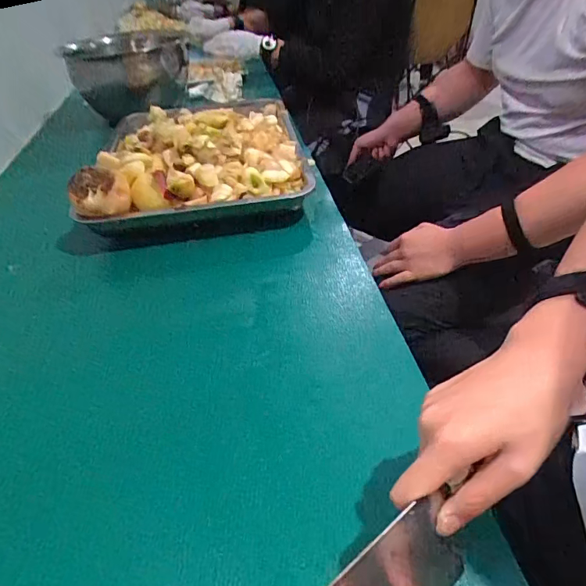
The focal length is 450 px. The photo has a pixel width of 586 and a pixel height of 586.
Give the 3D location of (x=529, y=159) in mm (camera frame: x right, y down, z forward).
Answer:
(425, -239, 804)

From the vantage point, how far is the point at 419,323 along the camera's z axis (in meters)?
0.77

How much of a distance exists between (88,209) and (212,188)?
0.536 feet

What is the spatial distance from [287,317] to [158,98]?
2.553 ft

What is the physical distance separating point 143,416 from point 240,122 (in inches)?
18.58

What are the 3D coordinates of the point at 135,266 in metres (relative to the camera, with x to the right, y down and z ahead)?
(-0.216, -0.037, 0.613)

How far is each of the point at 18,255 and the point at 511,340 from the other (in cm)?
64.4

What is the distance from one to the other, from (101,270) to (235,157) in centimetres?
25.1

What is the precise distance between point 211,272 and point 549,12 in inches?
24.43

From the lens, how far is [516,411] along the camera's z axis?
0.26m

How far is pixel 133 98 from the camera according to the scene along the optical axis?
1015mm

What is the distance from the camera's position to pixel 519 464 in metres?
0.25

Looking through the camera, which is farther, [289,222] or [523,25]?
[523,25]

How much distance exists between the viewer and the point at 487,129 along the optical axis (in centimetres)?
94.8

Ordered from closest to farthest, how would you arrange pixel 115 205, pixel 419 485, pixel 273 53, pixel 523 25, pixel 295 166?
pixel 419 485, pixel 115 205, pixel 295 166, pixel 523 25, pixel 273 53

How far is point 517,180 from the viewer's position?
811 millimetres

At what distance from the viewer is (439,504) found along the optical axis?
10.38 inches

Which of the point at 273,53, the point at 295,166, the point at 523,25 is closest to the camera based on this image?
the point at 295,166

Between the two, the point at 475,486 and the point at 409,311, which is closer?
the point at 475,486

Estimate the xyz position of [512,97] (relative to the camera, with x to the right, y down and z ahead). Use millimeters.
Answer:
(384, -343, 784)

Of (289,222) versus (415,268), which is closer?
(289,222)

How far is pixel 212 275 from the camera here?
0.57m

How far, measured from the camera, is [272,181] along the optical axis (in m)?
0.62
